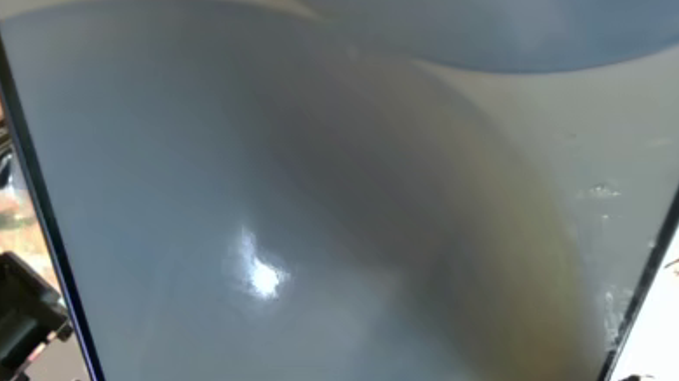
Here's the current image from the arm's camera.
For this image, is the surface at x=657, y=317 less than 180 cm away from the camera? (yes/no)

yes

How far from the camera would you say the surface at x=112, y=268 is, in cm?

6.9 cm

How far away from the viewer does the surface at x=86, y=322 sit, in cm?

7.2 cm

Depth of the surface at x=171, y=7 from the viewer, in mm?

57 mm

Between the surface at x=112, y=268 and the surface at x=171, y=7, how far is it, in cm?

3.2 cm

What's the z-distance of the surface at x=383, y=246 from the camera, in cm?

7.0 cm

